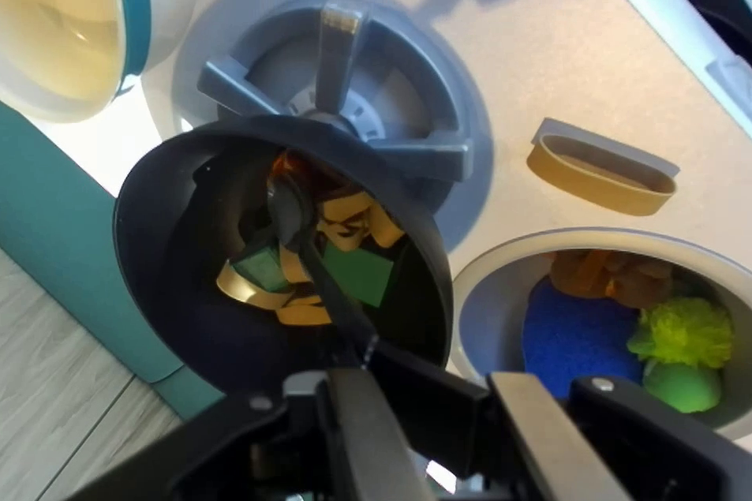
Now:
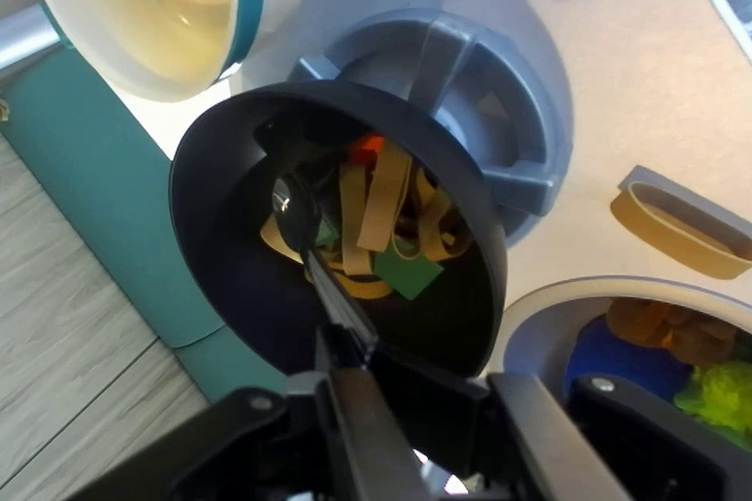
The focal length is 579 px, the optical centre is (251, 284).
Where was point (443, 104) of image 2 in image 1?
[350, 87]
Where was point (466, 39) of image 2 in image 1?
[360, 17]
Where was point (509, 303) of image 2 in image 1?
[454, 276]
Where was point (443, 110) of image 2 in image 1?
[352, 93]
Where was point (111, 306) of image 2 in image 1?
[82, 350]
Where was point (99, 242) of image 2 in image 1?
[60, 288]
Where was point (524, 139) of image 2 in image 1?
[434, 108]
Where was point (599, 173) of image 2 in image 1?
[511, 131]
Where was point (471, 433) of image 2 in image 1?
on the gripper
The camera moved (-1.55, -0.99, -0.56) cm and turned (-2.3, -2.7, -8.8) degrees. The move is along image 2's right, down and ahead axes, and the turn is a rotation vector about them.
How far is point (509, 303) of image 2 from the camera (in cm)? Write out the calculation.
Match in image 1: (454, 276)
Lens distortion: small
Without the rotation = (454, 276) rotated by (2.3, 2.7, 8.8) degrees = (486, 286)
Parallax in x = 486 − 509 = -23 px
Pixels from centre = 486 − 251 = 235 px
Depth = (focal length × move right − pixels from centre × move ahead) ÷ parallax = (579 × (-1.55) − 235 × (-0.56)) ÷ (-23) = (-897.45 − (-131.6)) ÷ (-23) = -765.85 ÷ (-23) = 33.3 cm
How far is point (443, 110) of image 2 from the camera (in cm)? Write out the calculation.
Match in image 1: (352, 93)
Lens distortion: small
Without the rotation = (352, 93) rotated by (2.3, 2.7, 8.8) degrees = (413, 85)
Parallax in x = 413 − 443 = -30 px
Pixels from centre = 413 − 251 = 162 px
Depth = (focal length × move right − pixels from centre × move ahead) ÷ parallax = (579 × (-1.55) − 162 × (-0.56)) ÷ (-30) = (-897.45 − (-90.72)) ÷ (-30) = -806.73 ÷ (-30) = 26.9 cm
